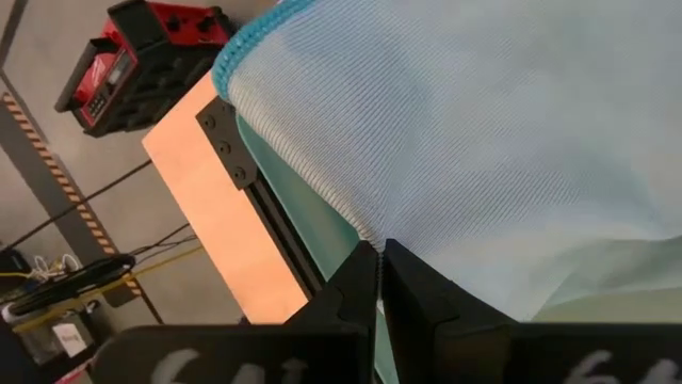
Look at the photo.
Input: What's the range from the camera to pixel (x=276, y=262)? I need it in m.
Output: Roughly 0.289 m
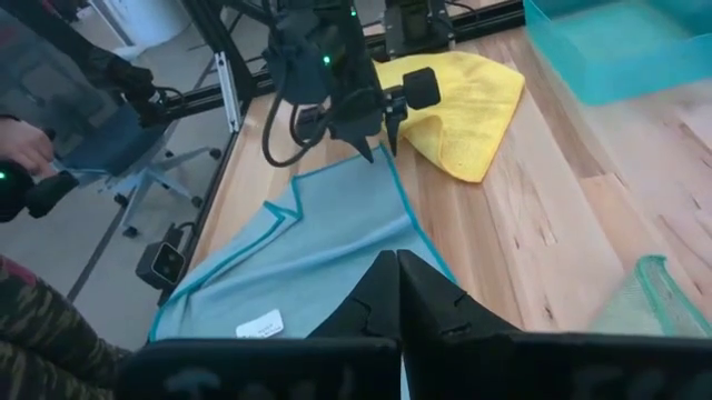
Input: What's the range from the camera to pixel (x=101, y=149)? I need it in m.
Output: Roughly 1.758 m
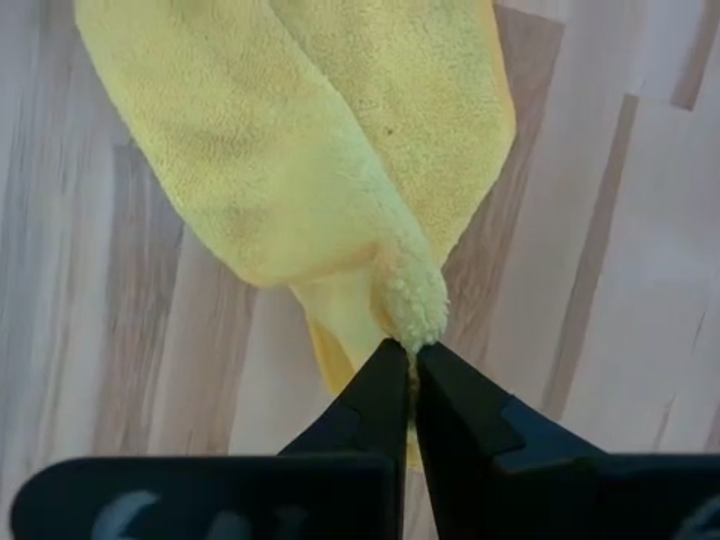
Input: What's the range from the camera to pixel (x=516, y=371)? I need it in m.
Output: Roughly 0.286 m
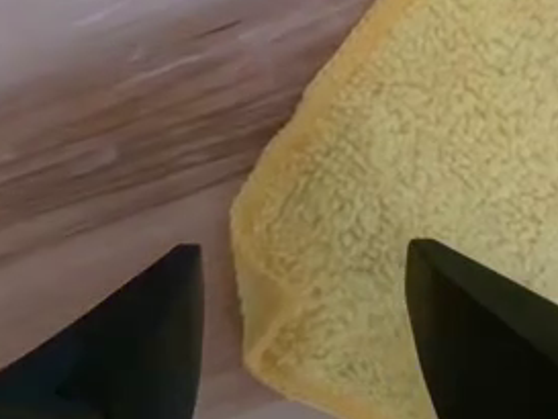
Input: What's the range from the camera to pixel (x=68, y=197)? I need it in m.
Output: Roughly 0.112 m
